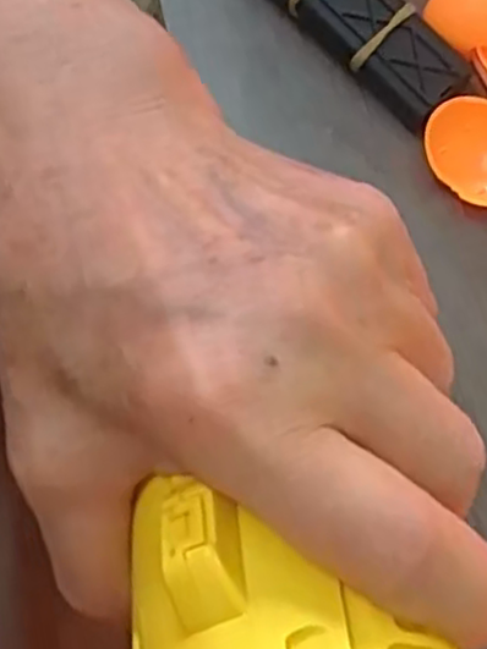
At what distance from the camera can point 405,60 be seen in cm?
30.2

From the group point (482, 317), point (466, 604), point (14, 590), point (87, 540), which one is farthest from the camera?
point (482, 317)

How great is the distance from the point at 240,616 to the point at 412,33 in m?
0.231

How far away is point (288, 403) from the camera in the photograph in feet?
0.449

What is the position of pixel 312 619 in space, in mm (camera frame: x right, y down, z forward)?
(11, 45, 141)

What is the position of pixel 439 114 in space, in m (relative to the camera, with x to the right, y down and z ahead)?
(0.073, -0.078, 0.302)

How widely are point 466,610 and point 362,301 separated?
5.2 cm

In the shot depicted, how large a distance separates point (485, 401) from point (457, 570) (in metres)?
0.180

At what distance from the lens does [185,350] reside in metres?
0.138

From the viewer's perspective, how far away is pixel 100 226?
6.20 inches

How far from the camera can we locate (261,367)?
5.36 inches

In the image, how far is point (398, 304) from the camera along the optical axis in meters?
0.159

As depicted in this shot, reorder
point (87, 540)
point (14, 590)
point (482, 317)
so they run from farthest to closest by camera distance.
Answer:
1. point (482, 317)
2. point (14, 590)
3. point (87, 540)

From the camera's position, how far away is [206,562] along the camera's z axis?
143 mm

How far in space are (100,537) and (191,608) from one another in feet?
0.115

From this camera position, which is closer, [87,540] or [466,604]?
[466,604]

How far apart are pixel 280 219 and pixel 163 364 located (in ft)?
0.116

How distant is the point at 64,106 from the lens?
0.170 metres

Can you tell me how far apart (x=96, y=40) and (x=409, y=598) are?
12.5 centimetres

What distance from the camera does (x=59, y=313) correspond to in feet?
0.516

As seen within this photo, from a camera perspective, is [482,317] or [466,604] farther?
[482,317]

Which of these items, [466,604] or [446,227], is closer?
[466,604]

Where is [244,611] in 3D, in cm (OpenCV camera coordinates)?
(0.1, 4.4, 14.2)
